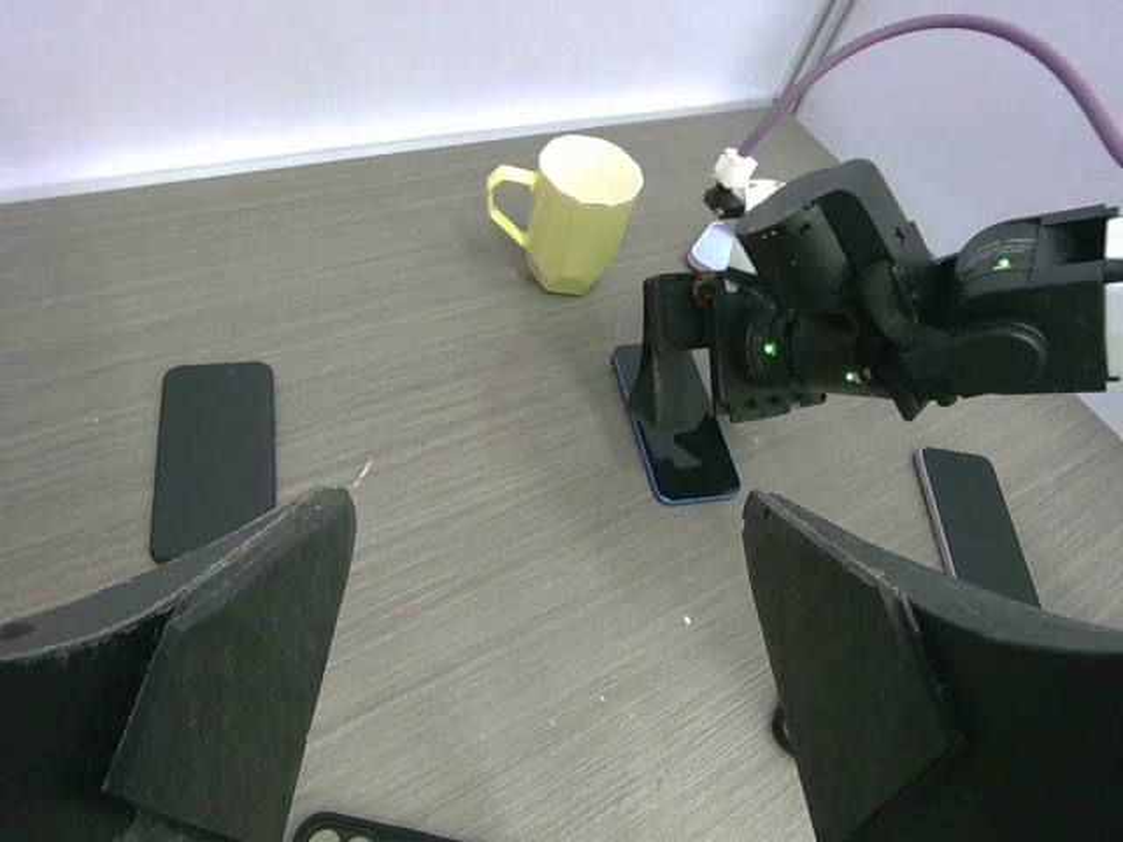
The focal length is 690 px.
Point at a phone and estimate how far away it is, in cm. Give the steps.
Location: (216, 448)
Edges: (157, 462), (274, 462)
Apparent size = 274 − 157 = 117 px
Real size ≈ 7.1 cm
Depth = focal length × real size ÷ apparent size = 690 × 7.1 ÷ 117 = 41.9 cm
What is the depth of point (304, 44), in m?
0.577
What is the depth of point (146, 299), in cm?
50.9
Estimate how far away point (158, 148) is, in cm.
58.6
